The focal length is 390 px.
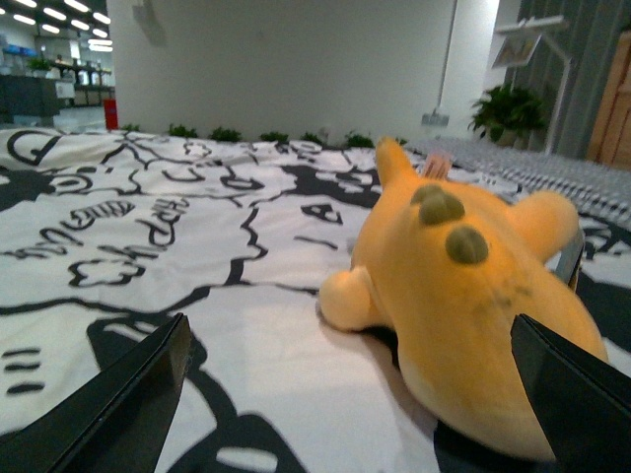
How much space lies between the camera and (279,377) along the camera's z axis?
0.790ft

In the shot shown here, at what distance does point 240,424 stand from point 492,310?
5.48 inches

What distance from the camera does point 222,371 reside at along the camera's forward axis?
9.60 inches

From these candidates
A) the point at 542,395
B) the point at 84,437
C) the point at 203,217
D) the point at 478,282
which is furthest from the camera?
the point at 203,217

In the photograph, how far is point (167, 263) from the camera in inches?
15.64

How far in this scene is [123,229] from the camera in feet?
1.547

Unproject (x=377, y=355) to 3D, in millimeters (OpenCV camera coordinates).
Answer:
(42, 78, 265)

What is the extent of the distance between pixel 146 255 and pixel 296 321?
202mm

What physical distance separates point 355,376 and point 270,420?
0.061 m

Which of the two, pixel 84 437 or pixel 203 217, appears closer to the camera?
pixel 84 437

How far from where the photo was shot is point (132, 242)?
438mm

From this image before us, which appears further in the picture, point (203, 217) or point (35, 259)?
point (203, 217)

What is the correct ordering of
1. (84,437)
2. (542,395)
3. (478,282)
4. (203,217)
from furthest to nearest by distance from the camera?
(203,217)
(478,282)
(542,395)
(84,437)

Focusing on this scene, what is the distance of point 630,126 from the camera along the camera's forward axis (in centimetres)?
159.9

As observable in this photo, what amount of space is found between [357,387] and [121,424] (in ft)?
0.611

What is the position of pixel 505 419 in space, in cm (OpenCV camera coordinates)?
(8.1, 7.7, 16.6)

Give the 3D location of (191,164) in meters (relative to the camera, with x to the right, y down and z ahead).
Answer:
(-0.263, -0.163, 0.833)

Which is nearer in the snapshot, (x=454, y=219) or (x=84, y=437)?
(x=84, y=437)

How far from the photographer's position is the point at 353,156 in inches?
46.03

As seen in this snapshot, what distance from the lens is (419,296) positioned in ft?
0.643

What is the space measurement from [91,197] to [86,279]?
1.043ft

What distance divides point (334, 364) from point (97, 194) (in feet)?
1.704

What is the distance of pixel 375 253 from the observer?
258mm
